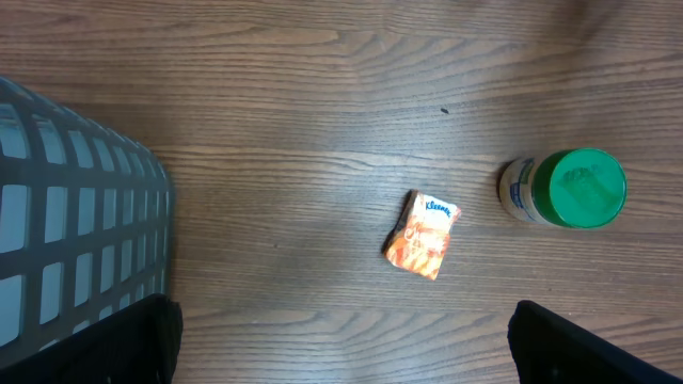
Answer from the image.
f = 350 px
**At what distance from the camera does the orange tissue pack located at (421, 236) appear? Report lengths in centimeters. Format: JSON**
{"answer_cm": 32.5}

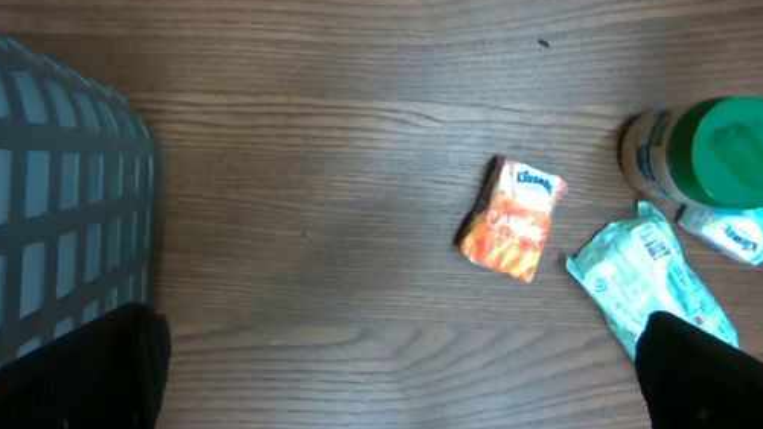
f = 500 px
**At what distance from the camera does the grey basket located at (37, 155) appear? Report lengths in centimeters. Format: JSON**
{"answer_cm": 19.3}

